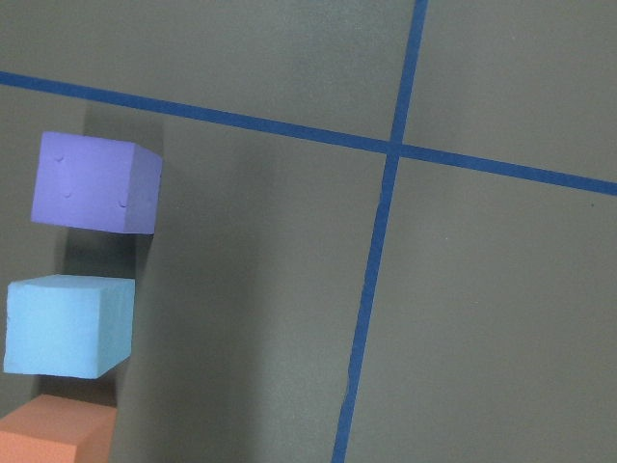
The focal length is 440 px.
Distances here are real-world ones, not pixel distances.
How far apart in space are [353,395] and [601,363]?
20.1 centimetres

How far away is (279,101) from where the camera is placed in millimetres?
353

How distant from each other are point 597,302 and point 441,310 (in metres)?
0.127

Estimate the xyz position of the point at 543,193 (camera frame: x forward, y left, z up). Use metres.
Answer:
(0.356, -0.188, 0.029)

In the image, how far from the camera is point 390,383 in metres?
0.354

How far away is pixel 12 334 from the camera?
0.926ft

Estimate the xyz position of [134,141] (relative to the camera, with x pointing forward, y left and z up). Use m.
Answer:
(0.351, 0.137, 0.070)

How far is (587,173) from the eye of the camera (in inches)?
14.04

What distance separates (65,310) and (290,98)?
0.726ft

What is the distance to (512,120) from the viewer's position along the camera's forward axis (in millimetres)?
356

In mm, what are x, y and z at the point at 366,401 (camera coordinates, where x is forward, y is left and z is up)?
(353, -46, -136)

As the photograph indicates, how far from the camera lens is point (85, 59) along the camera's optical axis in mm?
350

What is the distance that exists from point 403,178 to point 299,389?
186 millimetres

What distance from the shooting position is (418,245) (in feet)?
1.163

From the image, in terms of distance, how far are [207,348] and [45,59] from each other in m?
0.262

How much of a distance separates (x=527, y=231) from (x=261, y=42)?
26.0 cm

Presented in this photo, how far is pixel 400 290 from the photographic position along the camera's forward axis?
35.4 cm

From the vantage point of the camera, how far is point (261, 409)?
0.352m
